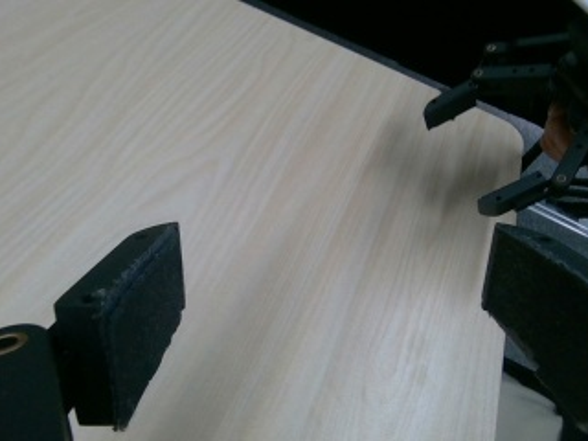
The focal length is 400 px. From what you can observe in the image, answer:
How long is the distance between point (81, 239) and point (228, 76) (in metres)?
0.199

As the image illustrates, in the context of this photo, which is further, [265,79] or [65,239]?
[265,79]

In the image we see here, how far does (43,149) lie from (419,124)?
317mm

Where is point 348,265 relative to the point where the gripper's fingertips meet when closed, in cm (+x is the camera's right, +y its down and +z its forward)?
(2.6, 2.5, 16.2)

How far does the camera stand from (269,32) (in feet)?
1.367

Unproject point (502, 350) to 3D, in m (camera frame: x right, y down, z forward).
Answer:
(0.139, 0.086, 0.262)

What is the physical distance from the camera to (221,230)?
26.9 cm

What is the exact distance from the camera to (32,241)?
23.9cm

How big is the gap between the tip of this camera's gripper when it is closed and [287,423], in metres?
0.142

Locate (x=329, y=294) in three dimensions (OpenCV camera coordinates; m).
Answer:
(0.023, 0.048, 0.258)

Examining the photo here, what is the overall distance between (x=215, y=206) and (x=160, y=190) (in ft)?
0.132

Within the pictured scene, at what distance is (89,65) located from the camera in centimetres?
33.7

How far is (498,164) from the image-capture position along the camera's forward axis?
1.220ft

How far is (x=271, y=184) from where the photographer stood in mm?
301

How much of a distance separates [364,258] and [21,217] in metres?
0.223

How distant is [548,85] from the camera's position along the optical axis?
25.9 centimetres

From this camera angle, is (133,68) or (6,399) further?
(133,68)

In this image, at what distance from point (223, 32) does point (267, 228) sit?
23.8 cm

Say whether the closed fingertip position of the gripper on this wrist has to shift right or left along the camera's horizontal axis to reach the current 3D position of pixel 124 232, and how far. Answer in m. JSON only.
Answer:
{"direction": "left", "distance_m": 0.120}

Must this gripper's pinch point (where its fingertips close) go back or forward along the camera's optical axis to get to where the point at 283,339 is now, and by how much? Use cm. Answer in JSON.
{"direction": "forward", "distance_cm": 12.3}

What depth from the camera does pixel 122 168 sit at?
0.282 metres

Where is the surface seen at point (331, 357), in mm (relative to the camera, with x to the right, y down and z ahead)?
(22, 81, 235)

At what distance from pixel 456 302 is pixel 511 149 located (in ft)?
0.652

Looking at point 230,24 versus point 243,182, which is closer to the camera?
point 243,182

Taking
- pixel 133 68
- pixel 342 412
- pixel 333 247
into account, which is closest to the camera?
pixel 342 412

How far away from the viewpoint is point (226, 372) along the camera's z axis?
0.219 meters

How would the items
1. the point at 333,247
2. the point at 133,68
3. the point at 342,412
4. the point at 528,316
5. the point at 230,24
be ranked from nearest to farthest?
the point at 528,316 → the point at 342,412 → the point at 333,247 → the point at 133,68 → the point at 230,24
